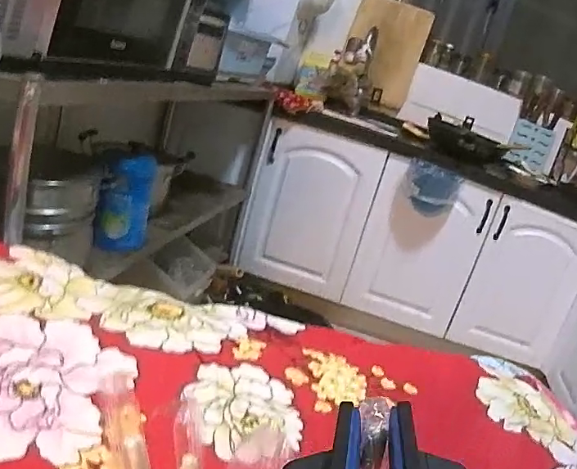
(1) How far is it from point <391, 167> over to point <486, 207>, in m?
Solution: Around 0.35 m
(2) How far is it from point <34, 466> over to point <565, 136>, in m?
Solution: Around 2.23 m
(3) How far is it from point <346, 113> over to point <557, 115>, in m?
Solution: Around 0.93 m
(4) distance camera point <565, 136>
(Unit: m)
Solution: Around 1.95 m
(5) Depth reading at point <346, 113>, in m?
Solution: Around 1.99 m
(6) depth of point <486, 207>
(Unit: m)
Solution: Around 1.60 m
(7) What depth does the camera see point <34, 466> at, in m?
Solution: Around 0.30 m
